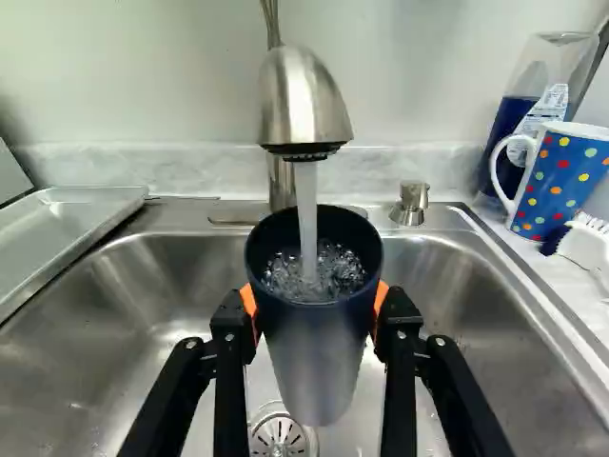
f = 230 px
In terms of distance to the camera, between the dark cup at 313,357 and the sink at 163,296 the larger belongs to the sink.
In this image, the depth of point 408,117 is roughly 38 cm.
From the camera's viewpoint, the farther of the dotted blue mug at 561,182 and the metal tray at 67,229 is the metal tray.
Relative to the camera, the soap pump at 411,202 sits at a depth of 34 cm.
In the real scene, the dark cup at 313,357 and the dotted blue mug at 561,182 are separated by 36 cm, point to point.
